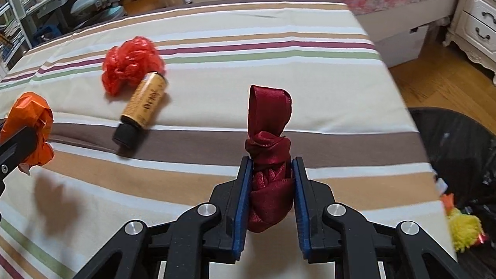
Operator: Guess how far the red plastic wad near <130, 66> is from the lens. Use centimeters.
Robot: Estimated at 19.4 centimeters.
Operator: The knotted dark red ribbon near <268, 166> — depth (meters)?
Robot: It's roughly 0.109 meters from the lens.
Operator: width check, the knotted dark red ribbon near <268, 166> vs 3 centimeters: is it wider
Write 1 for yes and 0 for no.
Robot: 0
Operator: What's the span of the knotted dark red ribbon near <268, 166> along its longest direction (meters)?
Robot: Maybe 0.066 meters.
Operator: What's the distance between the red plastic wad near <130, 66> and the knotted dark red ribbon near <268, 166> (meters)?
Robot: My estimate is 0.168 meters.
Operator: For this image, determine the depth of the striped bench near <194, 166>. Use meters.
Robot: The depth is 0.159 meters.
